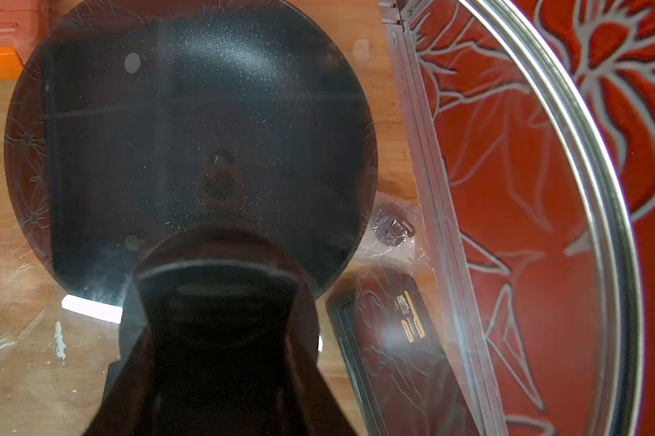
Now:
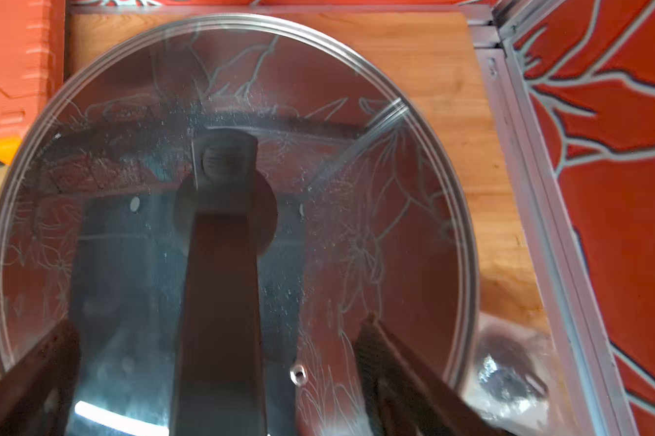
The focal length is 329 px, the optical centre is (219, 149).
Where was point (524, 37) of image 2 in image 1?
[417, 19]
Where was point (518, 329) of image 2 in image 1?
[400, 201]
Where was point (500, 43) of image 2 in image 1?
[401, 21]
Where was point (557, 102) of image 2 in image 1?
[435, 66]
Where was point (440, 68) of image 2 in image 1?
[358, 32]
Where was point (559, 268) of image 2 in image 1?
[431, 183]
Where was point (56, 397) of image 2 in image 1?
on the gripper
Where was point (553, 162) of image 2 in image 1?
[431, 110]
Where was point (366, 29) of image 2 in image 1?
out of view
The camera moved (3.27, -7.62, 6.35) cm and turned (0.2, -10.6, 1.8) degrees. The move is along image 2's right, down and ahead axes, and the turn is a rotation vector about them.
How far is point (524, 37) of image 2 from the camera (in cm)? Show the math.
Match in image 1: (417, 19)
Lens distortion: small, but non-square pixels can throw off triangulation
Depth by eye ~ 38.8 cm
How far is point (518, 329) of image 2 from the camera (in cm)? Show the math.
Match in image 1: (400, 201)
Lens distortion: small, but non-square pixels can throw off triangulation
Depth by eye ~ 23.1 cm
